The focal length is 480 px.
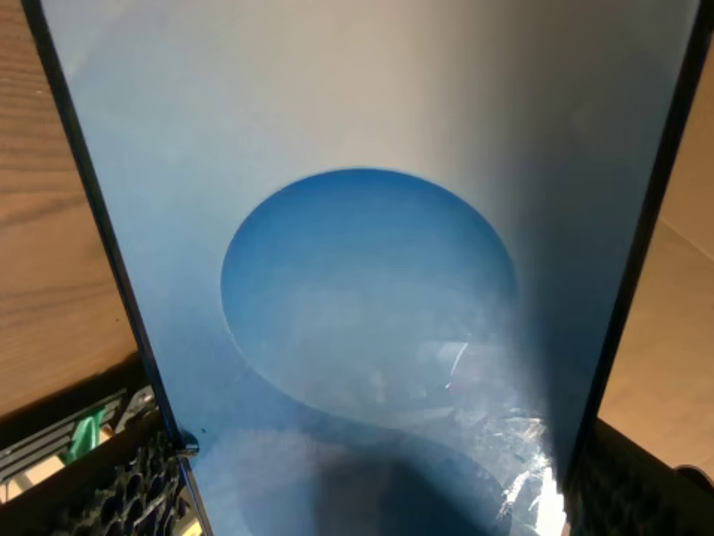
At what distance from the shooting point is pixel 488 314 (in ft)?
0.227

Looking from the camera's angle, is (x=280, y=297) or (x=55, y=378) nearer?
(x=280, y=297)

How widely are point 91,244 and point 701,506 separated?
0.306m

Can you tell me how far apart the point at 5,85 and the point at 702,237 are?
88.8 cm

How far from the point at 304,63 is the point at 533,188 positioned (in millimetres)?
32

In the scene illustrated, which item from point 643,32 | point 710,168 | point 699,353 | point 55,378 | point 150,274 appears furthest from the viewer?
point 699,353

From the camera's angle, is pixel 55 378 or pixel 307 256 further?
pixel 55 378

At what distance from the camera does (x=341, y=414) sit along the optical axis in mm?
80

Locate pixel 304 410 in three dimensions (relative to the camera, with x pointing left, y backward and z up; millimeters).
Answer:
(9, -80, -24)

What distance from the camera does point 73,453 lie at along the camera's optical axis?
15.74 inches

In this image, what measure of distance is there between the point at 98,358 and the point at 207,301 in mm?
375

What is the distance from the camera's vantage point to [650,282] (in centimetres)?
79.6

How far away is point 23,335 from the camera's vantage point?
0.985ft

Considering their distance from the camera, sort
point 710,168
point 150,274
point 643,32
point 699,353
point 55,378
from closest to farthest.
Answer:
point 643,32
point 150,274
point 55,378
point 710,168
point 699,353

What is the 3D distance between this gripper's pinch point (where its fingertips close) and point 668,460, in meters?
0.968

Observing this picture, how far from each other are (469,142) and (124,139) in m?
0.043

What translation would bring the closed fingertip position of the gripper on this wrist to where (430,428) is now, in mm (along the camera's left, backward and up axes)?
(-9, 16, 7)

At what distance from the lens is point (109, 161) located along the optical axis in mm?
63

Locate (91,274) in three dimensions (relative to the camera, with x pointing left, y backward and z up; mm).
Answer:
(165, -308, -4)

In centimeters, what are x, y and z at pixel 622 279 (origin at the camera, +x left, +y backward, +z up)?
(-3.7, -6.5, -0.2)

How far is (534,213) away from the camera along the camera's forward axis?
0.202 ft

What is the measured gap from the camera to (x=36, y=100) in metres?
0.199

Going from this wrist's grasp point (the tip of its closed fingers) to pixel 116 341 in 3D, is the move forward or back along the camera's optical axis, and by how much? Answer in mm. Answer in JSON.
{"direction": "forward", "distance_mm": 301}

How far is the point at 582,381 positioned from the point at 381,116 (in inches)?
1.97

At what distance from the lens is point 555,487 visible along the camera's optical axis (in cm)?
8.3

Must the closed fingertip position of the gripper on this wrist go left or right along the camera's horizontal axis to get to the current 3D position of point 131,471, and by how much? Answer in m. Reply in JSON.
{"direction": "left", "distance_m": 0.038}
